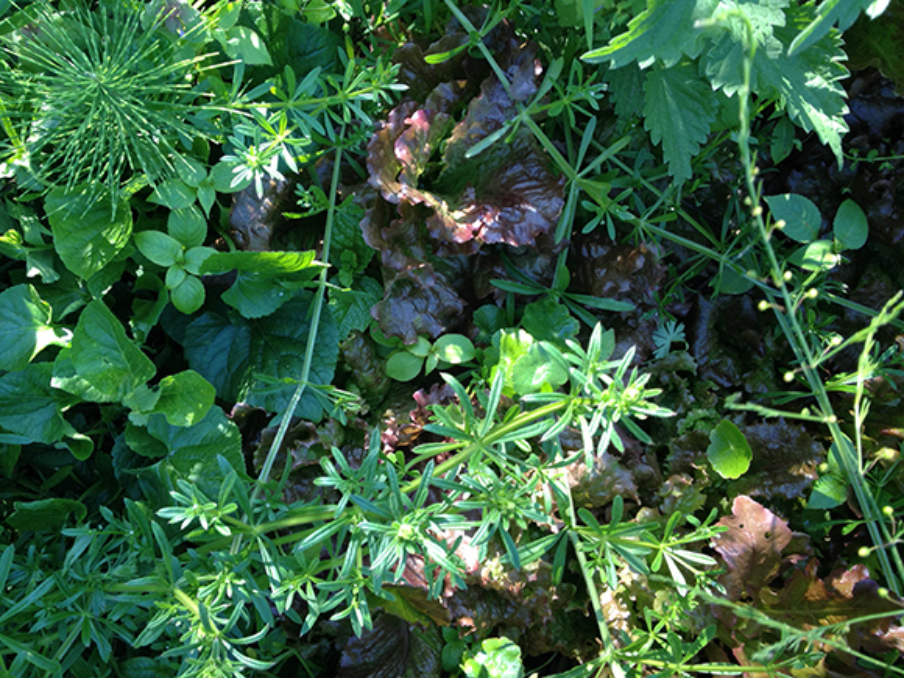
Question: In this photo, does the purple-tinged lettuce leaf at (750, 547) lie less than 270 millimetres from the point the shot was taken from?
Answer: No

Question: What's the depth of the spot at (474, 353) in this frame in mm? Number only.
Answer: 537

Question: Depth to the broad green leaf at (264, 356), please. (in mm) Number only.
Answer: 538

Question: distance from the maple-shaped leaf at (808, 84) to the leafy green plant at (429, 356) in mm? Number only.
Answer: 244

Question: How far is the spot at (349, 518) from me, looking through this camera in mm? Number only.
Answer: 422

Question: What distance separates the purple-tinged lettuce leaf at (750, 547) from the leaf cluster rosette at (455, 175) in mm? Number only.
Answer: 259

